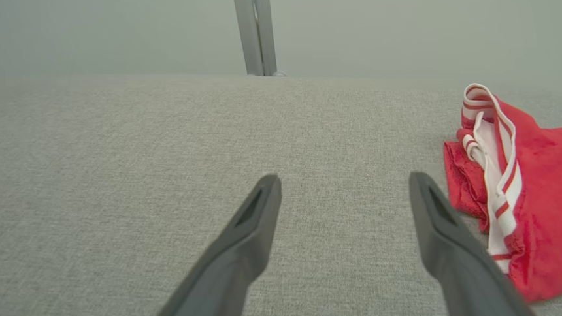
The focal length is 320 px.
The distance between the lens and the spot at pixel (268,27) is 731 millimeters.
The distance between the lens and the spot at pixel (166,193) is 258 millimeters.
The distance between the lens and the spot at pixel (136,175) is 278 millimeters.
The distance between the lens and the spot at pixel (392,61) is 710 millimeters.
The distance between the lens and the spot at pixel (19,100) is 434 millimeters.
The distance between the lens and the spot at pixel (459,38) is 646 millimeters.
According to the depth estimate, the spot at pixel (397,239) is 202 millimeters from the camera.
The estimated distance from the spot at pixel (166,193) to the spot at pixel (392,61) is 617 millimeters.
